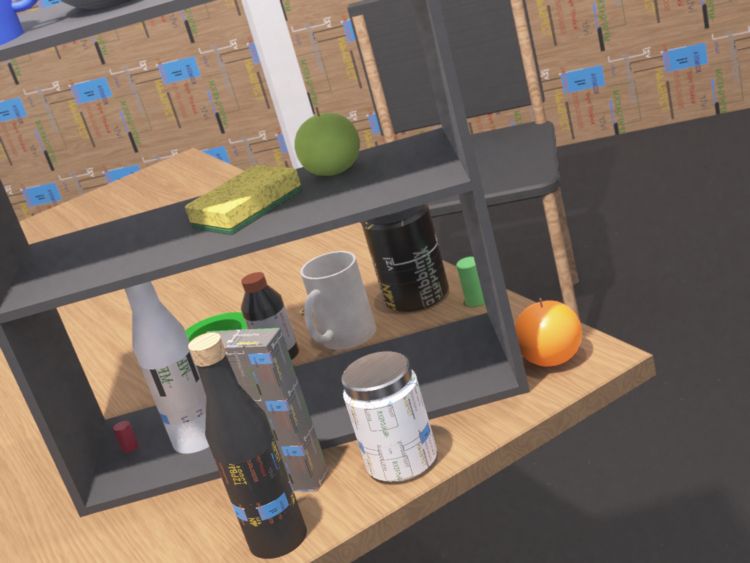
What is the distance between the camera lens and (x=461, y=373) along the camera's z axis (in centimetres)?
127.6

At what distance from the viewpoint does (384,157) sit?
123.9 centimetres

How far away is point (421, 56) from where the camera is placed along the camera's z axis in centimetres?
274.2

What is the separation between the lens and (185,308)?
165.4 centimetres

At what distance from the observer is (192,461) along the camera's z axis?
1257mm

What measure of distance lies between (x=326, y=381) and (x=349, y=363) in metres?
0.042

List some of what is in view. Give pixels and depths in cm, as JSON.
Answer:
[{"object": "jar", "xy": [389, 416], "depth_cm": 110.0}]

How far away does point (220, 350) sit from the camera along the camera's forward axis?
1009mm

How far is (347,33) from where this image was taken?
3.766 meters

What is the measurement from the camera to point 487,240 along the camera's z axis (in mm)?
1144

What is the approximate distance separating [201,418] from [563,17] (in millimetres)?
2734

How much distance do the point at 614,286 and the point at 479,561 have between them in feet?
3.394

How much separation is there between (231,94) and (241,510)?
300.1cm

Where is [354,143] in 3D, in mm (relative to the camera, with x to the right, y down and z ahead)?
(-22, -149, 1208)

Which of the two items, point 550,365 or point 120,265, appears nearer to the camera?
point 120,265

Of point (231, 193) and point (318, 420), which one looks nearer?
point (231, 193)

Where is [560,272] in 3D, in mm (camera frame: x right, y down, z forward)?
(422, -21, 2541)

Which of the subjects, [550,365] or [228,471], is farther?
[550,365]
